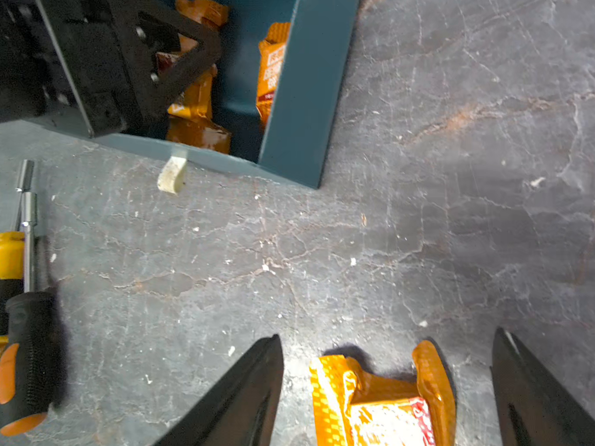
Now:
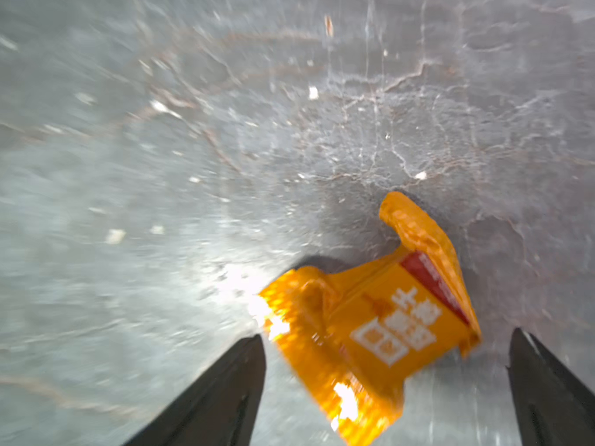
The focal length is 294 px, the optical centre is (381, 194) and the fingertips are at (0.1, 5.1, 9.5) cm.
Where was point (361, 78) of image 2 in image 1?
[382, 253]
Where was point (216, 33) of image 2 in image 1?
[300, 224]
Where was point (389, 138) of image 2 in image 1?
[401, 294]
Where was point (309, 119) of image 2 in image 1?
[350, 279]
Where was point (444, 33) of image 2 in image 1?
[436, 223]
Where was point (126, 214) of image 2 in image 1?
[238, 336]
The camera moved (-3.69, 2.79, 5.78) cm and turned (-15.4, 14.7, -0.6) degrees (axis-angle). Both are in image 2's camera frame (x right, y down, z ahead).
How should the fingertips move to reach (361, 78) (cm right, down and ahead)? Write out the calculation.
Same point in image 1: (382, 253)
Lens distortion: small, but non-square pixels can throw off triangulation
Depth ≈ 11.7 cm
Right of the camera ≈ -0.8 cm
Down from the camera ≈ -4.3 cm
Offset = (right, down, depth) − fingertips = (-0.8, -4.3, 11.7) − (0.1, 5.1, 9.5) = (-0.9, -9.4, 2.2) cm
Would the fingertips close on that exact spot? no
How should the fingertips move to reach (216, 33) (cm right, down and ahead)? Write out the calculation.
Same point in image 1: (300, 224)
Lens distortion: small, but non-square pixels can throw off triangulation
Depth ≈ 11.9 cm
Right of the camera ≈ -6.7 cm
Down from the camera ≈ -6.1 cm
Offset = (right, down, depth) − fingertips = (-6.7, -6.1, 11.9) − (0.1, 5.1, 9.5) = (-6.8, -11.2, 2.4) cm
Would the fingertips close on that exact spot? no
